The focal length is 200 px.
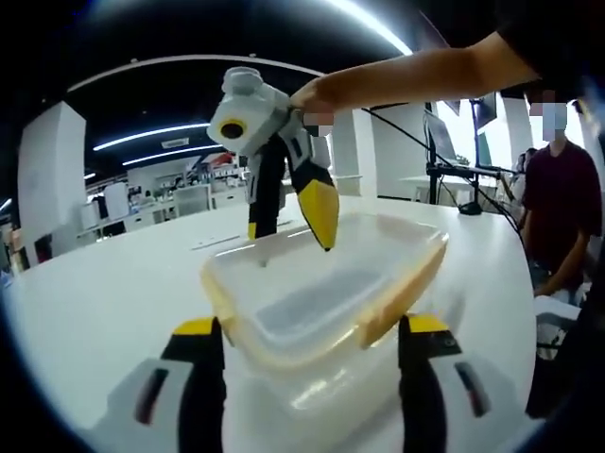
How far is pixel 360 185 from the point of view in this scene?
4331 millimetres

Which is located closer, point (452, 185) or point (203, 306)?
point (203, 306)

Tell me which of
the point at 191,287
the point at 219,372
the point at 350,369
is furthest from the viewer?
the point at 191,287

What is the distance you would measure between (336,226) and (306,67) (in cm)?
360.7

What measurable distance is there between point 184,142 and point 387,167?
6.02 metres

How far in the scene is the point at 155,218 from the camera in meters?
1.82

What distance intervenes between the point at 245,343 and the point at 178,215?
2253 mm

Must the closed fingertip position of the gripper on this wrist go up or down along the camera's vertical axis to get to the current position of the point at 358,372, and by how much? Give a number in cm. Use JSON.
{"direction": "down", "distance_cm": 5.9}

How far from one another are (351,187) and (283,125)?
4345 millimetres

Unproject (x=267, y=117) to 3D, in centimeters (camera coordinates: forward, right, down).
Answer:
(17.5, -3.8, -10.7)

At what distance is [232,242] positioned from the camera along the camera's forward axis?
447 mm

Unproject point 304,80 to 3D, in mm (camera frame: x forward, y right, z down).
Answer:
(3091, -32, -2786)

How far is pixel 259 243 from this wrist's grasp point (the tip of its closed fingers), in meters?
0.08

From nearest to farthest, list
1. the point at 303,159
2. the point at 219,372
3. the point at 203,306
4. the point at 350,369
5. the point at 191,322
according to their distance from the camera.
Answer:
the point at 219,372, the point at 191,322, the point at 350,369, the point at 303,159, the point at 203,306

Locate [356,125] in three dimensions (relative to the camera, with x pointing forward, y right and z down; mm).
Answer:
(4047, 1150, -2274)

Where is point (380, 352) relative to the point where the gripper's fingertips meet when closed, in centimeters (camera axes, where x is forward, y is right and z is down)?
(0.5, 6.2, 5.3)

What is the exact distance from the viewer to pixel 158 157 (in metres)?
4.52

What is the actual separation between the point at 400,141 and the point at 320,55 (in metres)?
3.19

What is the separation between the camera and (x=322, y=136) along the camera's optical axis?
6.74 inches

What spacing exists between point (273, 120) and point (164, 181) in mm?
6452

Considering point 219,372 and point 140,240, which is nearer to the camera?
point 219,372

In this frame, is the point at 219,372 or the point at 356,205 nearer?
the point at 219,372

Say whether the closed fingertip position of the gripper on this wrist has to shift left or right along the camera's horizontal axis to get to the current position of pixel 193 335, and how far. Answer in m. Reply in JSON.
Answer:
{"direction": "left", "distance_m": 0.052}

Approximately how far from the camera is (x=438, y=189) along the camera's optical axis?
831mm

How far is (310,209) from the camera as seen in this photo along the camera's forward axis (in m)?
0.15

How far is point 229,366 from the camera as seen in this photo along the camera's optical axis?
12.6 cm

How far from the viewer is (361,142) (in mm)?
4212
